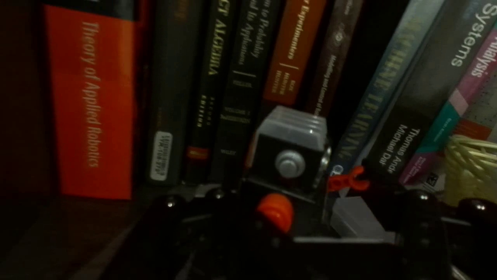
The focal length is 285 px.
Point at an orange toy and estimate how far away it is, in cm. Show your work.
Location: (275, 211)
Edges: (263, 197), (292, 221)
Apparent span = √((292 - 263)² + (221 - 197)²) = 38 px
Real span ≈ 1.5 cm
Distance from the camera = focal length × real span / apparent span = 285 × 1.5 / 38 = 11.2 cm
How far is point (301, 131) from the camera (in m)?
0.121
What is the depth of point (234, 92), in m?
0.234
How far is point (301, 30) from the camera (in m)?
0.228
